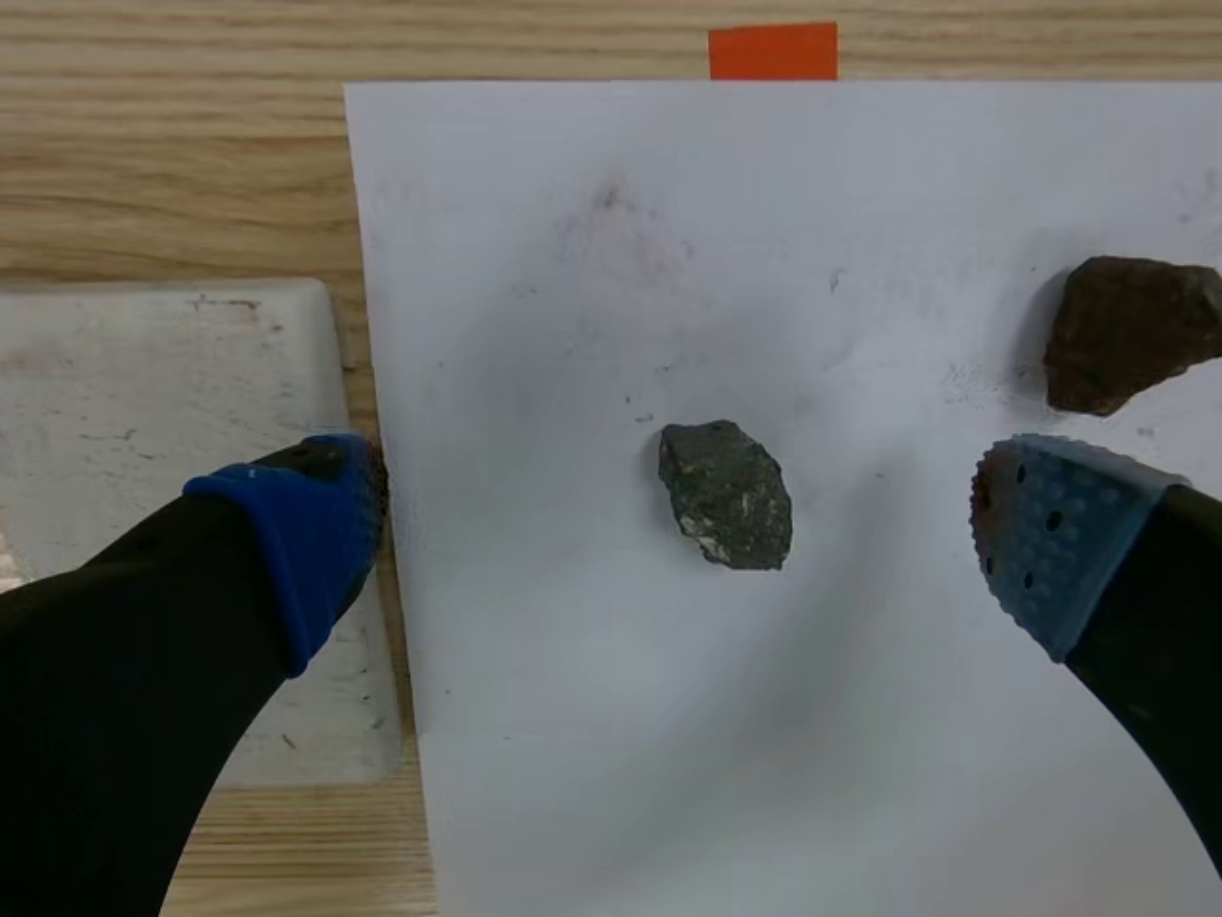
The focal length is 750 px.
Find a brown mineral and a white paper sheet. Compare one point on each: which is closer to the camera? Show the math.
Brown mineral: at (1131, 333), depth ~ 11.9 cm
White paper sheet: at (802, 765), depth ~ 17.0 cm
Compare the depths: 11.9 < 17.0
Closer: brown mineral
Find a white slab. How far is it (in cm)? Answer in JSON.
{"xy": [153, 480], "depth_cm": 12.8}
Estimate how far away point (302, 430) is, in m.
0.125
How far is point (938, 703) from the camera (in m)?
0.164
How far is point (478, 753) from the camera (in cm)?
16.6
